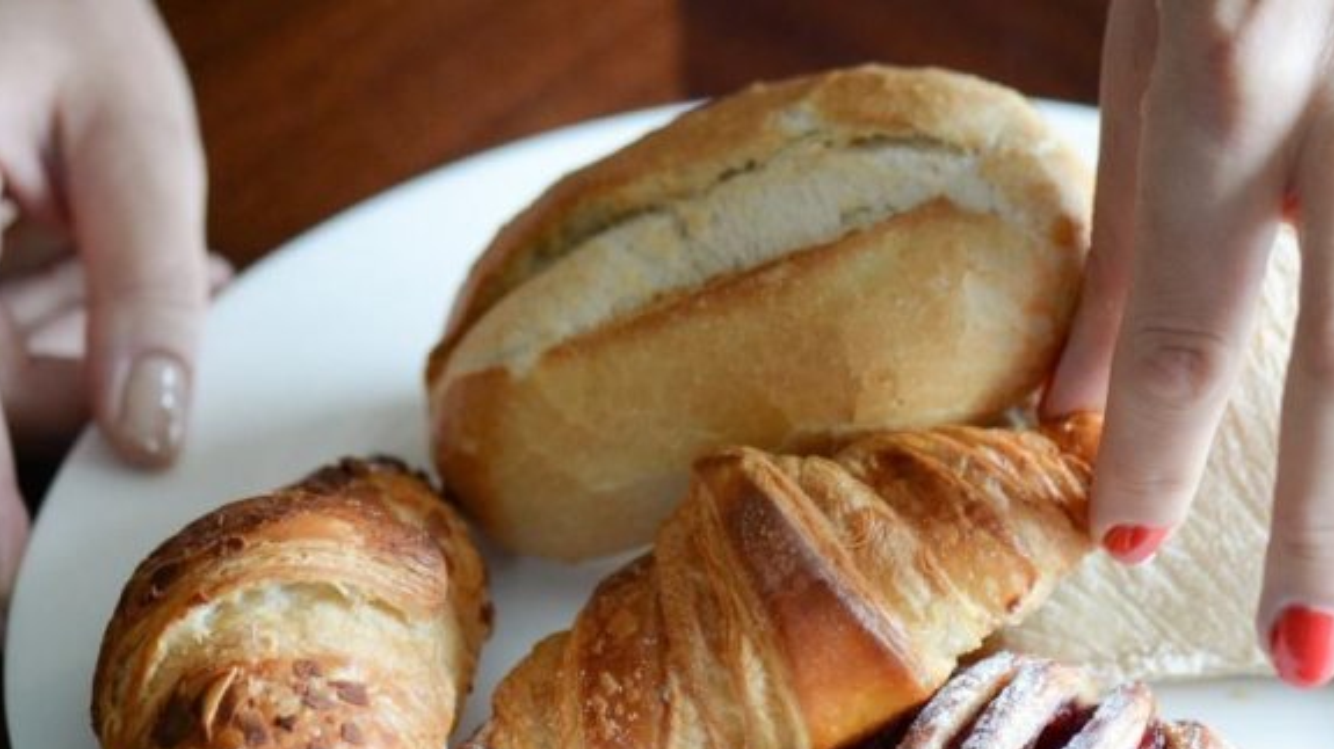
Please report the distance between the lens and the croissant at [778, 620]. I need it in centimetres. 46.1 centimetres.
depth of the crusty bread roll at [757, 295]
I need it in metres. 0.495 metres.
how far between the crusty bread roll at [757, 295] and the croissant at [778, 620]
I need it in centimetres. 6.0 centimetres.
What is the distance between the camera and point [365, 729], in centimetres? 45.1 centimetres.
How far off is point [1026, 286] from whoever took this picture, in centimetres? 48.8 centimetres.
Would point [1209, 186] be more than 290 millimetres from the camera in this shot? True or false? True.
